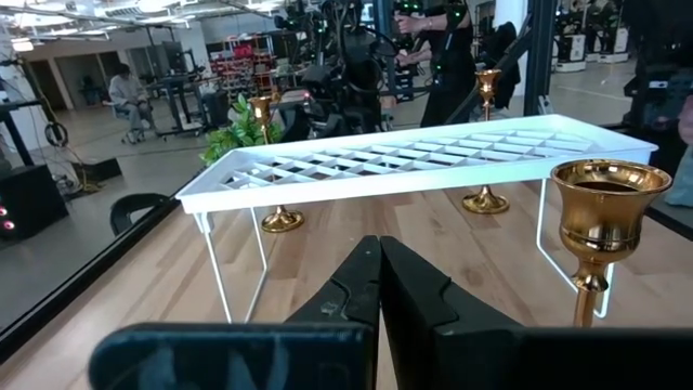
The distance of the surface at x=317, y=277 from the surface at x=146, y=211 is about 43.7 cm.
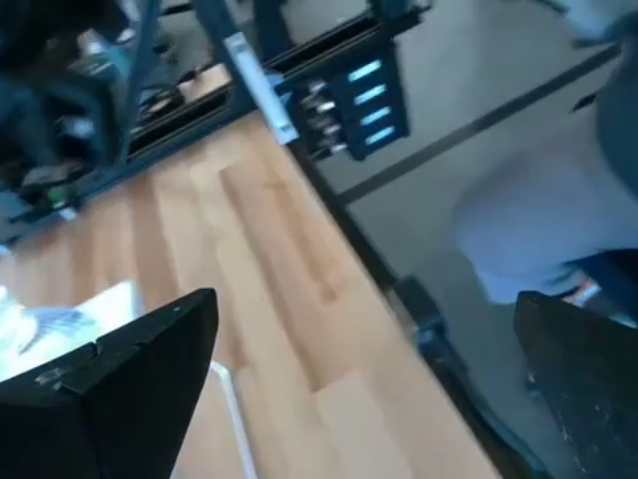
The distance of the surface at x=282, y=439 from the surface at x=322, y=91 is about 52.2 cm.
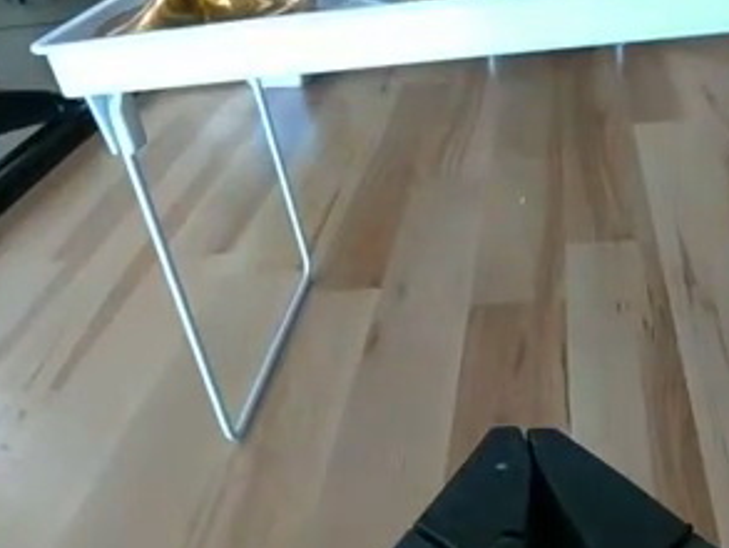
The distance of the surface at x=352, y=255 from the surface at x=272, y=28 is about 20.9 cm.
